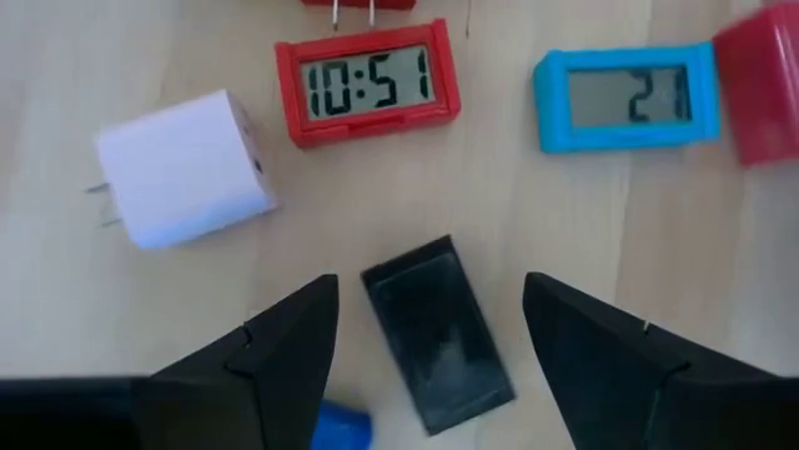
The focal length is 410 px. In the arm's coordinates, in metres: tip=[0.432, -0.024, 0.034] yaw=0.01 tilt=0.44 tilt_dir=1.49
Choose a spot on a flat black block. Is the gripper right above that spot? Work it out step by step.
Flat black block: pixel (438, 331)
Going straight down, the gripper lands at: (424, 283)
Gap right in the picture ≈ 0.005 m
Gap up in the picture ≈ -0.017 m
Picture right, in the arm's axes = (cos(yaw), sin(yaw)) = (cos(0.01), sin(0.01)) = (1.000, 0.010)
Picture up, in the arm's axes = (-sin(yaw), cos(yaw)) = (-0.010, 1.000)
Move = gap right · picture right + gap up · picture up = 0.005 · (1.000, 0.010) + (-0.017) · (-0.010, 1.000) = (0.005, -0.017) m
Target = tip + move = (0.432, -0.024) + (0.005, -0.017) = (0.437, -0.041) m
Distance to move = √(0.005² + (-0.017)²) = 0.018 m
Lined up (within 0.02 m)? 0.018 < 0.02, so yes
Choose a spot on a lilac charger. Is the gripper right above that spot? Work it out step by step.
Lilac charger: pixel (186, 169)
Going straight down, the gripper lands at: (424, 283)
Gap right in the picture ≈ -0.078 m
Gap up in the picture ≈ 0.037 m
Picture right, in the arm's axes = (cos(yaw), sin(yaw)) = (cos(0.01), sin(0.01)) = (1.000, 0.010)
Picture up, in the arm's axes = (-sin(yaw), cos(yaw)) = (-0.010, 1.000)
Move = gap right · picture right + gap up · picture up = -0.078 · (1.000, 0.010) + 0.037 · (-0.010, 1.000) = (-0.078, 0.036) m
Target = tip + move = (0.432, -0.024) + (-0.078, 0.036) = (0.354, 0.012) m
Distance to move = √((-0.078)² + 0.036²) = 0.086 m
Lined up (within 0.02 m)? 0.086 ≥ 0.02, so no
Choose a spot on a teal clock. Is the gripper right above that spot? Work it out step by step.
Teal clock: pixel (628, 101)
Going straight down, the gripper lands at: (424, 283)
Gap right in the picture ≈ 0.078 m
Gap up in the picture ≈ 0.067 m
Picture right, in the arm's axes = (cos(yaw), sin(yaw)) = (cos(0.01), sin(0.01)) = (1.000, 0.010)
Picture up, in the arm's axes = (-sin(yaw), cos(yaw)) = (-0.010, 1.000)
Move = gap right · picture right + gap up · picture up = 0.078 · (1.000, 0.010) + 0.067 · (-0.010, 1.000) = (0.077, 0.068) m
Target = tip + move = (0.432, -0.024) + (0.077, 0.068) = (0.509, 0.044) m
Distance to move = √(0.077² + 0.068²) = 0.103 m
Lined up (within 0.02 m)? 0.103 ≥ 0.02, so no
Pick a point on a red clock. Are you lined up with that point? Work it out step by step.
Red clock: pixel (366, 81)
Going straight down, the gripper lands at: (424, 283)
Gap right in the picture ≈ -0.020 m
Gap up in the picture ≈ 0.072 m
Picture right, in the arm's axes = (cos(yaw), sin(yaw)) = (cos(0.01), sin(0.01)) = (1.000, 0.010)
Picture up, in the arm's axes = (-sin(yaw), cos(yaw)) = (-0.010, 1.000)
Move = gap right · picture right + gap up · picture up = -0.020 · (1.000, 0.010) + 0.072 · (-0.010, 1.000) = (-0.021, 0.072) m
Target = tip + move = (0.432, -0.024) + (-0.021, 0.072) = (0.411, 0.048) m
Distance to move = √((-0.021)² + 0.072²) = 0.075 m
Lined up (within 0.02 m)? 0.075 ≥ 0.02, so no
